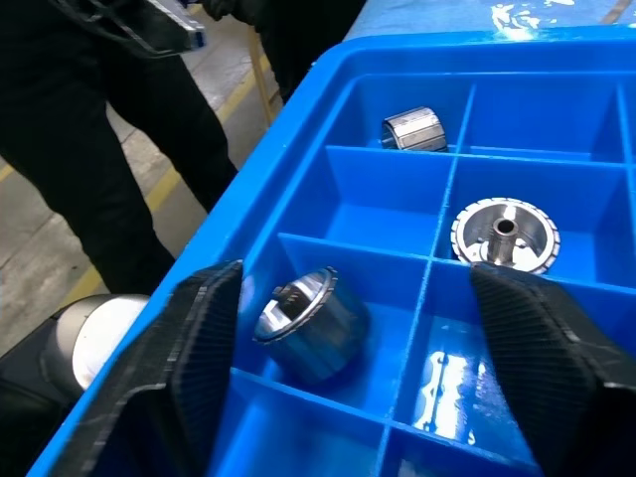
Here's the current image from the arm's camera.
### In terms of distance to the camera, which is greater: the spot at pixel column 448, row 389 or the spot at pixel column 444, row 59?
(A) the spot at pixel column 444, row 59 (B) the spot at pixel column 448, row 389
(A)

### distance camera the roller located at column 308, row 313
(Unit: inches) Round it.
5 in

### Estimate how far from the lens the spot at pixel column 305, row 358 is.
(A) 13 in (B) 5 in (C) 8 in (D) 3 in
(B)

